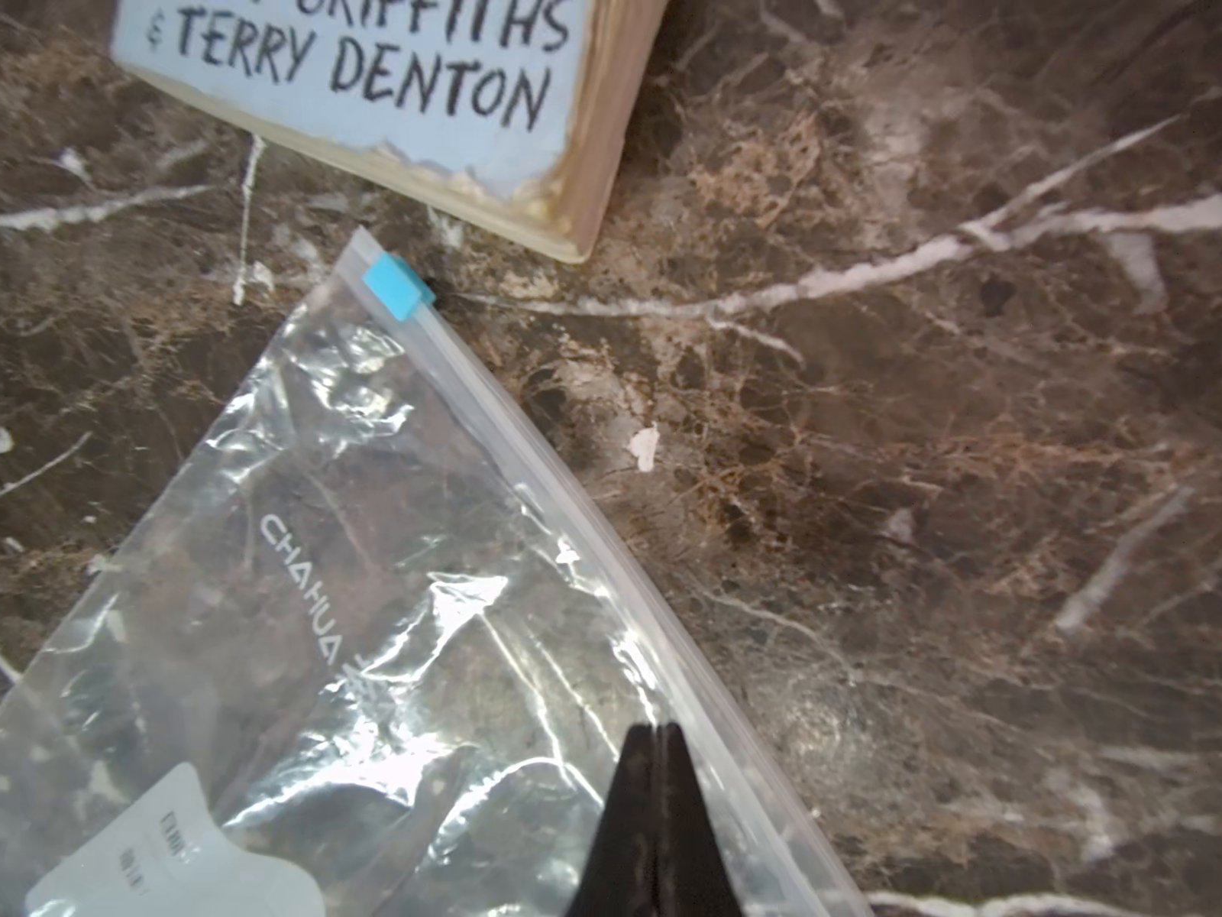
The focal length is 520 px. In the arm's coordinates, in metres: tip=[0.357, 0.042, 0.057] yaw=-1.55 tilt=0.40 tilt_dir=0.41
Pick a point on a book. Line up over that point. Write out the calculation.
Book: pixel (469, 103)
Where the gripper would land: (672, 637)
Error right in the image: about -0.039 m
Error up in the image: about 0.118 m
Image right, in the arm's axes = (cos(yaw), sin(yaw)) = (cos(-1.55), sin(-1.55)) = (0.021, -1.000)
Image up, in the arm's axes = (-sin(yaw), cos(yaw)) = (1.000, 0.021)
Move = error right * image right + error up * image up = -0.039 * (0.021, -1.000) + 0.118 * (1.000, 0.021) = (0.117, 0.041) m
Target = tip + move = (0.357, 0.042) + (0.117, 0.041) = (0.474, 0.083) m
Length of the move = sqrt(0.117^2 + 0.041^2) = 0.124 m
Already lined up (within 0.02 m)? 0.124 >= 0.02, so no
